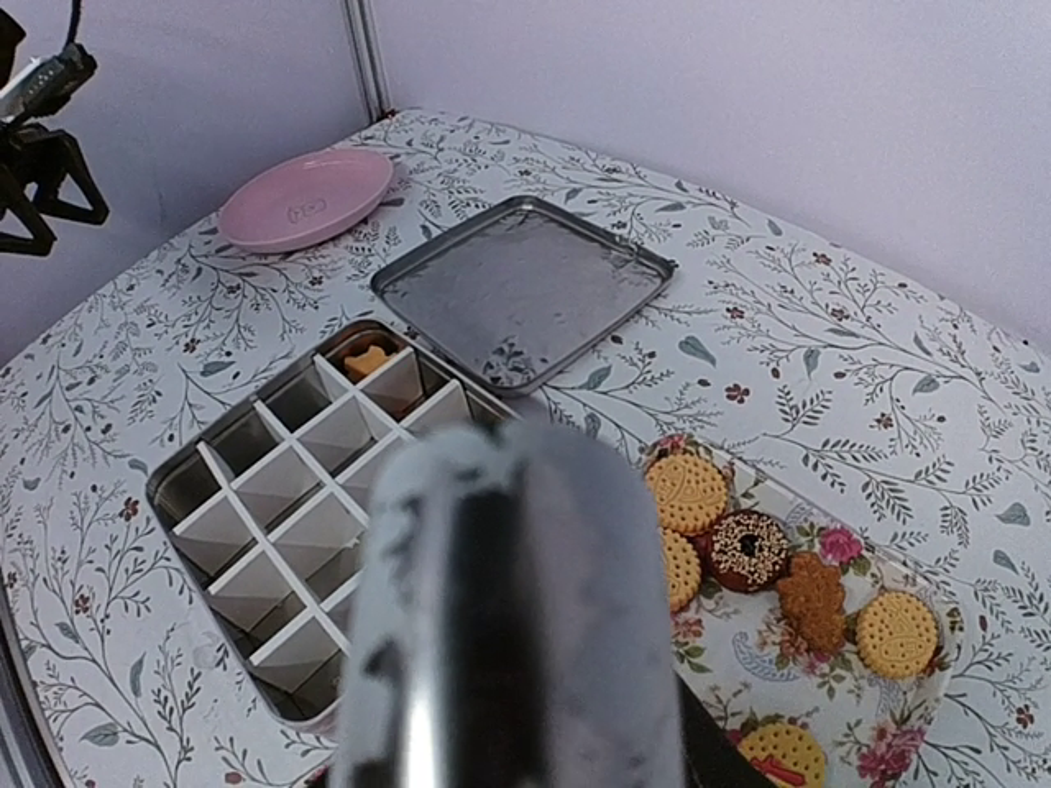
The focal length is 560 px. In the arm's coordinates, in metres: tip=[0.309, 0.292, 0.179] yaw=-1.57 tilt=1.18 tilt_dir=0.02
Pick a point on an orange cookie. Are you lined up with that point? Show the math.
Orange cookie: pixel (687, 485)
Going straight down, the gripper lands at: (561, 754)
Error right in the picture ~ 0.075 m
Error up in the picture ~ 0.133 m
Picture right, in the arm's axes = (cos(yaw), sin(yaw)) = (cos(-1.57), sin(-1.57)) = (0.001, -1.000)
Picture up, in the arm's axes = (-sin(yaw), cos(yaw)) = (1.000, 0.001)
Move = error right * picture right + error up * picture up = 0.075 * (0.001, -1.000) + 0.133 * (1.000, 0.001) = (0.133, -0.075) m
Goal = tip + move = (0.309, 0.292) + (0.133, -0.075) = (0.442, 0.217) m
Distance to move = sqrt(0.133**2 + (-0.075)**2) = 0.153 m
Lined up (within 0.02 m)? 0.153 >= 0.02, so no
